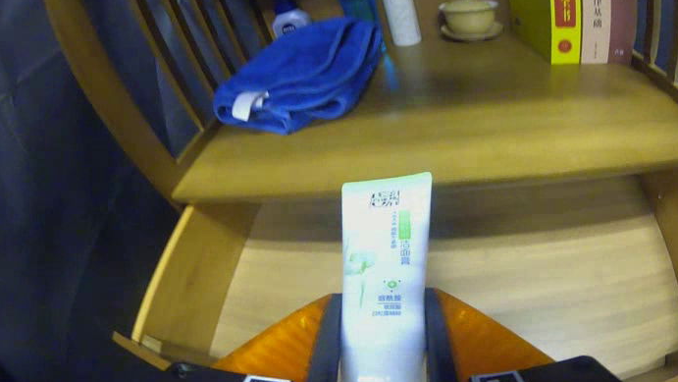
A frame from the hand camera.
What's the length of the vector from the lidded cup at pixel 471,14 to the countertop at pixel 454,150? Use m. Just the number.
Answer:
0.277
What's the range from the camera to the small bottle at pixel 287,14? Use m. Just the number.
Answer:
0.442
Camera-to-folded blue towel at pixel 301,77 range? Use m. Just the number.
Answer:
0.317
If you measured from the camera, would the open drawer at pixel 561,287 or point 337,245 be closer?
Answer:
open drawer at pixel 561,287
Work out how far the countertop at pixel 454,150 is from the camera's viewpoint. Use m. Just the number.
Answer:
0.246
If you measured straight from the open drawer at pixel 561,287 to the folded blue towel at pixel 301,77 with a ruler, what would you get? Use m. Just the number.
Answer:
0.356
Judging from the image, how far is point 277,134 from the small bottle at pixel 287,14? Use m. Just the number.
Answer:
0.266
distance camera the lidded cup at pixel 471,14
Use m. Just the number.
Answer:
0.352
